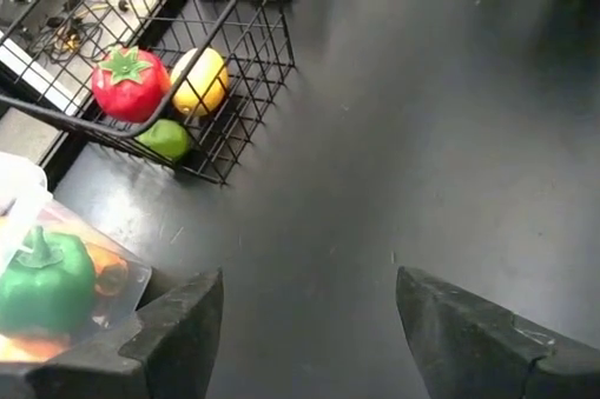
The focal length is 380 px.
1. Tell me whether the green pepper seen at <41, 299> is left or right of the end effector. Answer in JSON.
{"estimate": "left"}
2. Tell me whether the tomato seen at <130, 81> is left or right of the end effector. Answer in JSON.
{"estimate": "left"}
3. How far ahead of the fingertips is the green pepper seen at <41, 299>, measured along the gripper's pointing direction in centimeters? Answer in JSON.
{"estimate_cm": 12.7}
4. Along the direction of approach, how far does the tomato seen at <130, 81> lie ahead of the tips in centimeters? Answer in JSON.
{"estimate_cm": 26.7}
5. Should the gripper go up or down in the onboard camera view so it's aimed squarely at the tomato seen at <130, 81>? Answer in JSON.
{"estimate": "up"}
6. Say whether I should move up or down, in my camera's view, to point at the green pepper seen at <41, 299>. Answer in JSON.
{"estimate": "down"}
